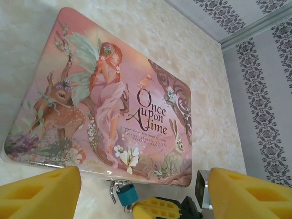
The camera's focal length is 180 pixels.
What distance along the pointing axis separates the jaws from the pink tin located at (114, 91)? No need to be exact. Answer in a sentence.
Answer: The forward offset of the pink tin located at (114, 91) from the gripper's fingertips along the tool axis is 14 cm.
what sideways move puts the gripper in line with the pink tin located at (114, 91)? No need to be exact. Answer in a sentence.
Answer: The side offset from the fingertips to the pink tin located at (114, 91) works out to 4 cm to the left.
